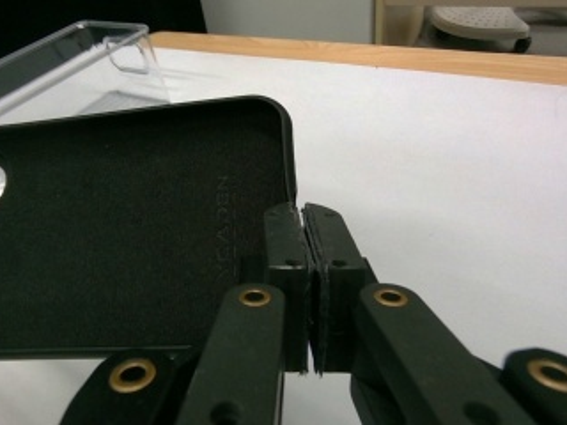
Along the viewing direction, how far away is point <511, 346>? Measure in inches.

6.6 in

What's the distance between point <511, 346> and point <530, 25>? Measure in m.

1.958 m

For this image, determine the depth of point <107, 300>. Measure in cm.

9.9 cm

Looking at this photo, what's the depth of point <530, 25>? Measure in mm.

1662 mm

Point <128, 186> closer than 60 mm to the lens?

no

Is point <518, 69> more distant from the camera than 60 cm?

no

